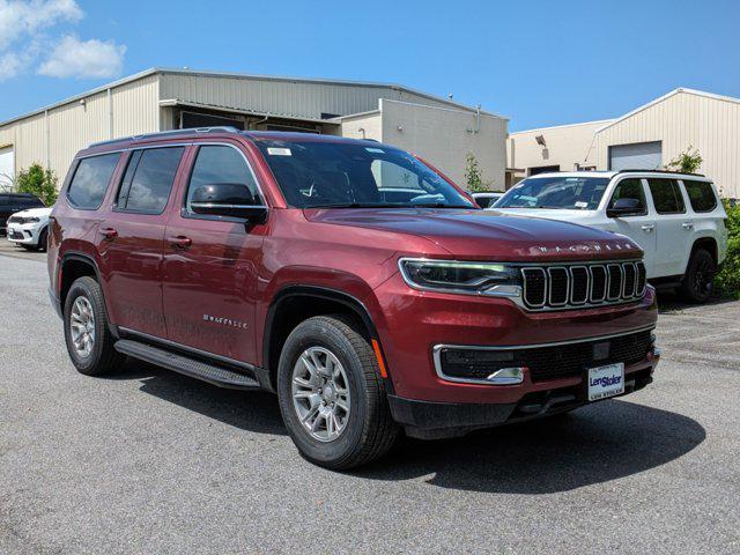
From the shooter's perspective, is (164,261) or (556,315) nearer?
(556,315)

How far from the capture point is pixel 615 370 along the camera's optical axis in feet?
14.0

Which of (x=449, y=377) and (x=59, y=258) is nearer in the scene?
(x=449, y=377)

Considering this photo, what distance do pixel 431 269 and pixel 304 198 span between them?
129 cm

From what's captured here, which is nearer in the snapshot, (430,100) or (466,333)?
(466,333)

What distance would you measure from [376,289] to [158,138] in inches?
114

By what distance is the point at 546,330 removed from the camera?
389cm

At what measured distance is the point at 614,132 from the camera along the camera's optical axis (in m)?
33.1

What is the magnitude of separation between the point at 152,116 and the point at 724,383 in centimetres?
2421

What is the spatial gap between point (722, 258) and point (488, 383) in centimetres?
975

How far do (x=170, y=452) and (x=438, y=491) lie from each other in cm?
166

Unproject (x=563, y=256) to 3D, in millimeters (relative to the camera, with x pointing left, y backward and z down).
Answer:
(-1011, -4047, -112)

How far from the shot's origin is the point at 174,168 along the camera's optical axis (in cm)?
567

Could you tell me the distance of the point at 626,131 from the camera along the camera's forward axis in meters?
32.7

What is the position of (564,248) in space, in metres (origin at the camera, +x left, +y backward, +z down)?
(-1.03, -4.10, -0.16)

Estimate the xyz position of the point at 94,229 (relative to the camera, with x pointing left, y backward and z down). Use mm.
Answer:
(2257, -6348, -393)

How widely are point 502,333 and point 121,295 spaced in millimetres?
3403

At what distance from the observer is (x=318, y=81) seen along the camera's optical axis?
103 ft

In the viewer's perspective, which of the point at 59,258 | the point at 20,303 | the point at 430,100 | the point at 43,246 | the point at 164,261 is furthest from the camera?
the point at 430,100

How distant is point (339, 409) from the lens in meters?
4.29

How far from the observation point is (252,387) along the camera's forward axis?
473 cm

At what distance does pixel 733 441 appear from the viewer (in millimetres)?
4895

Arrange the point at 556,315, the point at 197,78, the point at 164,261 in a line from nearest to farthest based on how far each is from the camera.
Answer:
the point at 556,315
the point at 164,261
the point at 197,78
